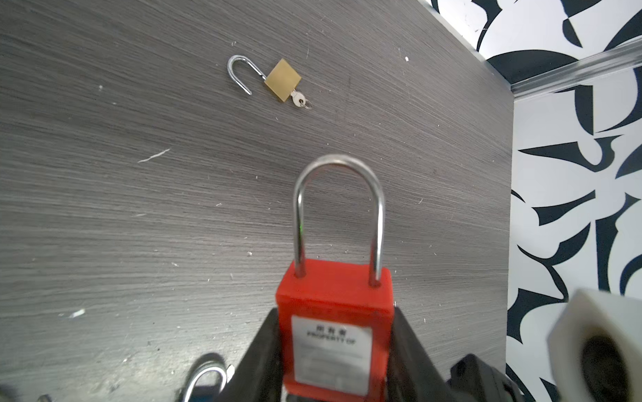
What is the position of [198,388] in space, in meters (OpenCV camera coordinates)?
(-0.106, 0.152, 0.216)

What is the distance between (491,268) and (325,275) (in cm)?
54.7

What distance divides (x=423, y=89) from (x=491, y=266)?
37.6 cm

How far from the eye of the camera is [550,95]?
54.1 centimetres

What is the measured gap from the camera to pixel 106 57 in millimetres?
184

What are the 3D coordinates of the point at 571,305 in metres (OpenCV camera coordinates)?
(0.079, 0.031, 0.070)

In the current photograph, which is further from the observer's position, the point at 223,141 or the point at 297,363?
the point at 223,141

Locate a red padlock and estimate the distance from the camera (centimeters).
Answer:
[337, 316], 7.8 centimeters

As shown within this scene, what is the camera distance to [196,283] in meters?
0.215

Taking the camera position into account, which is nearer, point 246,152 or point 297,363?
point 297,363

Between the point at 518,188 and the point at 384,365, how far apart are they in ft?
2.300

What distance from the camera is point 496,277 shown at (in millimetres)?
492

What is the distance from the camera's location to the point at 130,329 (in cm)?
19.3

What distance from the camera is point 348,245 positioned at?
0.297 metres

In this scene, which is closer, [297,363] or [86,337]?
[297,363]

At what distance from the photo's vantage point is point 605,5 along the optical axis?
0.368m

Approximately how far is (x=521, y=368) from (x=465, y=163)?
476 millimetres

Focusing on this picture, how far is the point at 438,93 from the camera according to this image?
0.400m
